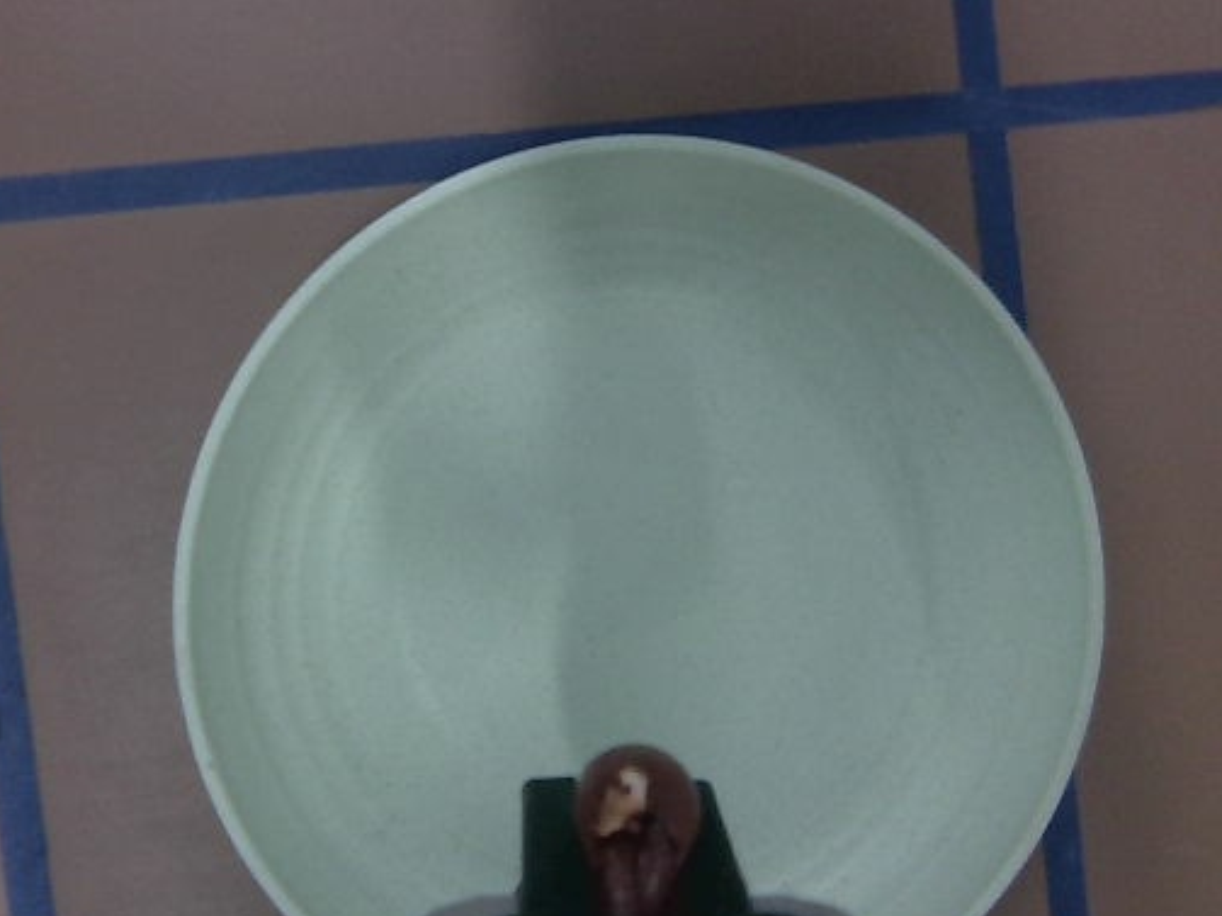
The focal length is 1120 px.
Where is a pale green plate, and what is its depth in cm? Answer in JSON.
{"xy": [645, 438], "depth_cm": 27.8}
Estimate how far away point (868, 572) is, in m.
0.280
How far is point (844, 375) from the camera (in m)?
0.277
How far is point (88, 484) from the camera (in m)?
0.275
